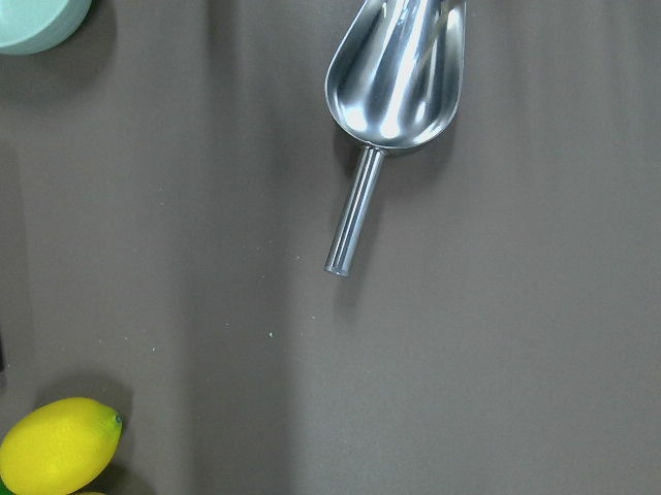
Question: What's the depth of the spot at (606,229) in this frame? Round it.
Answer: 38 centimeters

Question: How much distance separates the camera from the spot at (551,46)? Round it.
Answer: 39 centimeters

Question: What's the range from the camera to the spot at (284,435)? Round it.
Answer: 39 centimeters

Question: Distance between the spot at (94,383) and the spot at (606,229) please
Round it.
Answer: 44 centimeters

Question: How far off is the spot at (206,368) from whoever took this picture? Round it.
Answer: 39 centimeters

